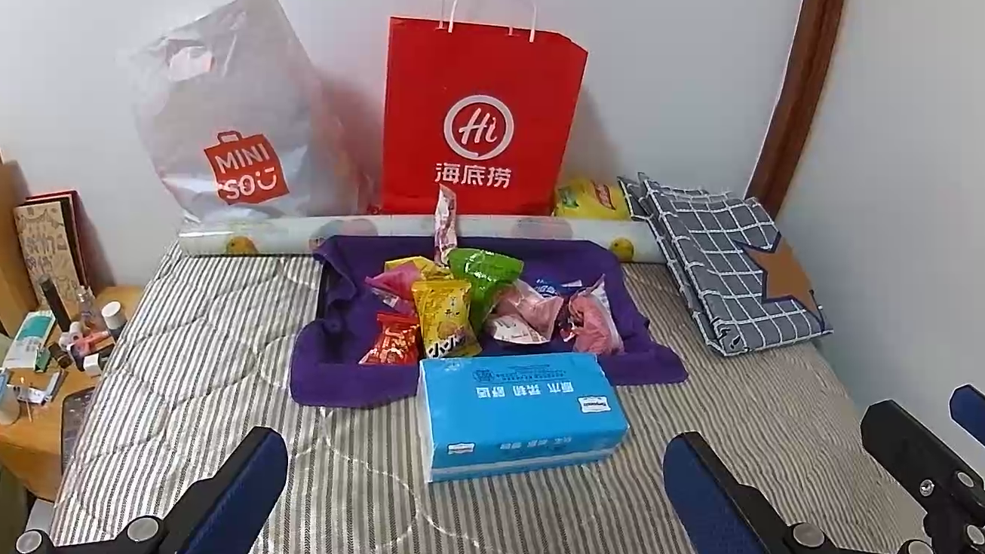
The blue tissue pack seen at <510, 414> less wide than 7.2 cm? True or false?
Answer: false
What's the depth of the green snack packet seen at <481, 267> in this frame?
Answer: 44.3 cm
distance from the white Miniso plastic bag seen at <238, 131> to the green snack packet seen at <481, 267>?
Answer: 31.3 cm
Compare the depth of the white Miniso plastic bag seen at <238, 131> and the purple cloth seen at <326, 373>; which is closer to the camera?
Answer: the purple cloth
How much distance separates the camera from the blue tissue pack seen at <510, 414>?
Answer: 33.6 cm
